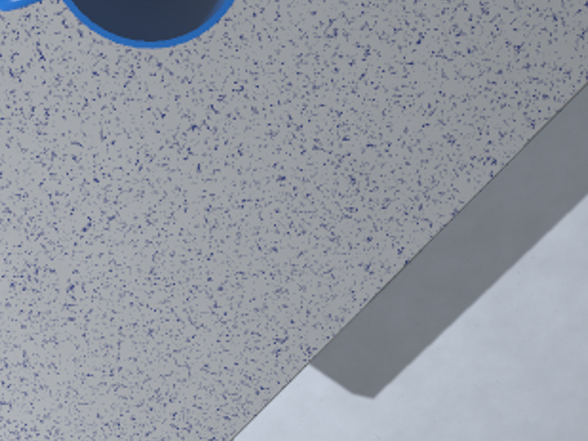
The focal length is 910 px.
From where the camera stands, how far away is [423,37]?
45.8 centimetres

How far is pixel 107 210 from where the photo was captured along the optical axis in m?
0.488

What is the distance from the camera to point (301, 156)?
0.481 m

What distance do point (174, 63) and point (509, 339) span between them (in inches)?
44.45

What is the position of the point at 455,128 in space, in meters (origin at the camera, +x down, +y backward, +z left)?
(-0.048, -0.480, -0.084)

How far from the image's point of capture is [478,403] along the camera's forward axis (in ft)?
5.015

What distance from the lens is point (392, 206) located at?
49.7cm

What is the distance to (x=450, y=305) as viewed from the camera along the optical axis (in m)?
1.442

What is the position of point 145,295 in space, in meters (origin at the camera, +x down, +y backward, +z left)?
(0.042, -0.512, 0.084)

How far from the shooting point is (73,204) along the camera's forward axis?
0.485m

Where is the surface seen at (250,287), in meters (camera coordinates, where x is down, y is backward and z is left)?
(0.038, -0.514, 0.025)

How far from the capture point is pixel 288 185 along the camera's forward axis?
0.488 m

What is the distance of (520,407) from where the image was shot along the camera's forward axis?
60.51 inches
